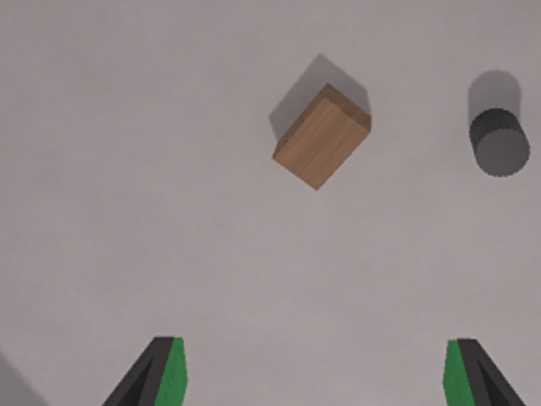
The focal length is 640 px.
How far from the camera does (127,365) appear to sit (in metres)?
0.367

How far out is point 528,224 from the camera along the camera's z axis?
28.4cm

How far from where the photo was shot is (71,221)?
12.72 inches

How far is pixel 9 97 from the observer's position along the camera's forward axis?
29.4 cm

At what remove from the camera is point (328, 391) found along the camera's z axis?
354mm

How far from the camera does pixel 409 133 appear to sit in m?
0.271

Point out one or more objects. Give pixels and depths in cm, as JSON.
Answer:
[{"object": "cap", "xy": [498, 143], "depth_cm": 24.4}, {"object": "block", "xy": [323, 136], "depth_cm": 26.0}]

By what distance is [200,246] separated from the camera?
319 mm

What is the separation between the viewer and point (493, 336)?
1.043ft
